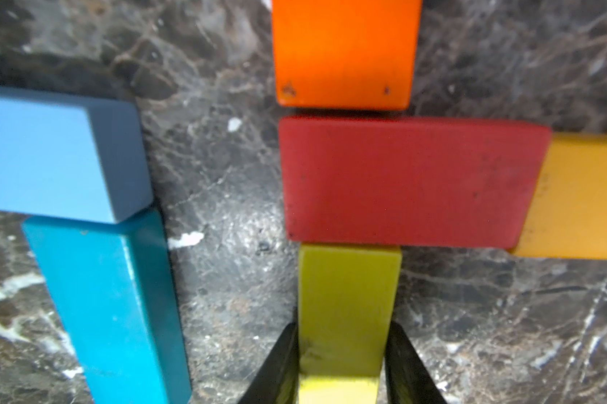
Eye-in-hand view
> Is the red block at (410,182) positioned to the left or right of the gripper in this frame?
Right.
> Estimate the straight-line distance from the gripper tips to the yellow-green bar at (347,293). Measure in millimetres.
Around 32 millimetres.
> Straight-line distance, gripper fingertips to the orange bar at (343,38)? Measure in millimetres.
Around 92 millimetres.
